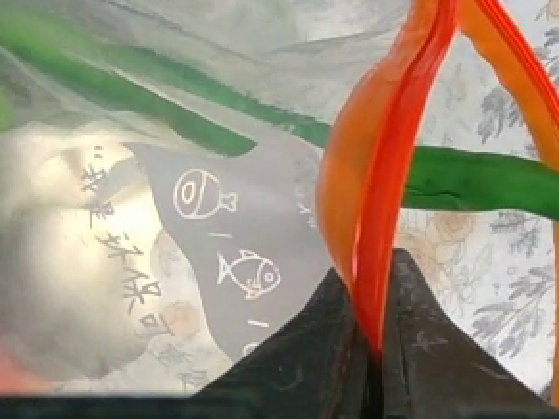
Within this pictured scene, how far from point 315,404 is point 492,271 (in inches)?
14.55

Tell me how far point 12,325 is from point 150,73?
0.366 ft

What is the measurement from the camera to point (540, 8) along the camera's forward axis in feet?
1.468

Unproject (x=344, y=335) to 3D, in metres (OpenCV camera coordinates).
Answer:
(0.008, 0.015, 0.101)

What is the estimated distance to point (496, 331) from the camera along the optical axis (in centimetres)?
43.3

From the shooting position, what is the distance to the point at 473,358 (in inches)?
3.66

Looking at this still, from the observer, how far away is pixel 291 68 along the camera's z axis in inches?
14.76

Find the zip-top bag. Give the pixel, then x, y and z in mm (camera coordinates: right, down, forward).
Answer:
(148, 54), at (-52, -63, 342)

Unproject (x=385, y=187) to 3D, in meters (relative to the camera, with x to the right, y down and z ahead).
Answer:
(0.016, -0.003, 0.119)

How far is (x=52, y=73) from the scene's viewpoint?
31.1 cm

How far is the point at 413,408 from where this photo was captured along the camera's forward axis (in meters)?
0.078

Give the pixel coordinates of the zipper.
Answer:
(398,116)

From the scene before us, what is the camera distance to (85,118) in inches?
12.50

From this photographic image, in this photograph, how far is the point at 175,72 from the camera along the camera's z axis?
34.7 cm
